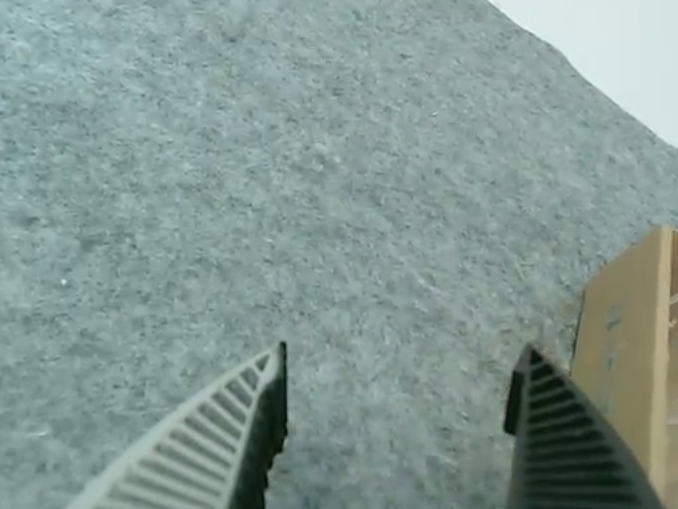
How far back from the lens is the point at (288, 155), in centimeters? 23.6 cm
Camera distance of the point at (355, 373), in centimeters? 20.2 cm
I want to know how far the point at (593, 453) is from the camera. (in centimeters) 9.2 cm
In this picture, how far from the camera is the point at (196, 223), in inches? 7.9 in
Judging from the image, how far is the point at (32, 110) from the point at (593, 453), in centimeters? 19.5 cm
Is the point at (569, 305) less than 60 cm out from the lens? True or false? true
